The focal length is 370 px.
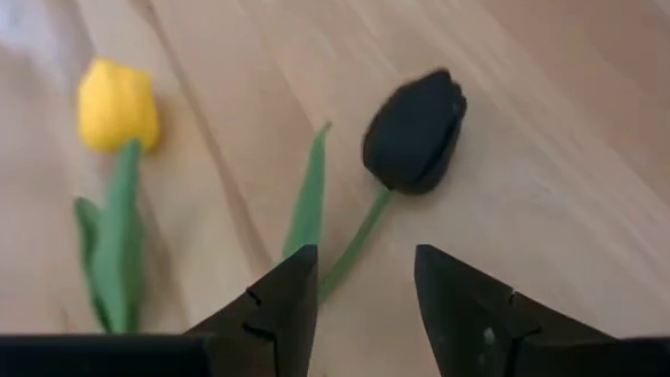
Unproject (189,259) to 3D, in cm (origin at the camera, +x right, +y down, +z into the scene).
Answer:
(-7.1, 3.5, 17.8)

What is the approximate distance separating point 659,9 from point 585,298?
0.386 ft

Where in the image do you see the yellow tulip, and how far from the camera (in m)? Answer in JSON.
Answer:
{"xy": [116, 104], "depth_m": 0.175}

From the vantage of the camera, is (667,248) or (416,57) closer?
(667,248)

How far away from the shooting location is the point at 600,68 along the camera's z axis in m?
0.149

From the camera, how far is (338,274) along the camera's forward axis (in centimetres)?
15.7

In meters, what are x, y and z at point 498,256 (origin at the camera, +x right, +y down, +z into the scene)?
(0.063, 0.026, 0.143)

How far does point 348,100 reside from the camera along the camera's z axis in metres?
0.175

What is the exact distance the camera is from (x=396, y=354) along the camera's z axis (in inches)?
5.67

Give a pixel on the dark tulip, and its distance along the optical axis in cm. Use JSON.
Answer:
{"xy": [415, 132], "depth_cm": 13.4}

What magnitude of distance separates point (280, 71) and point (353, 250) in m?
0.098

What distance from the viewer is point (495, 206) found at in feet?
0.483

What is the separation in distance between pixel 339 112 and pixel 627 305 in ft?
0.439

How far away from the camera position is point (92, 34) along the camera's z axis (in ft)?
0.770

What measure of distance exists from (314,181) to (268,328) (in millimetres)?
112

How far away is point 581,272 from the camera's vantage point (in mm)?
135

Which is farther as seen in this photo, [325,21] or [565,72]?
[325,21]

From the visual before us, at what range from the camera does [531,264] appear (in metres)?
0.139

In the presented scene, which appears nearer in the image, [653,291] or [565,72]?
[653,291]
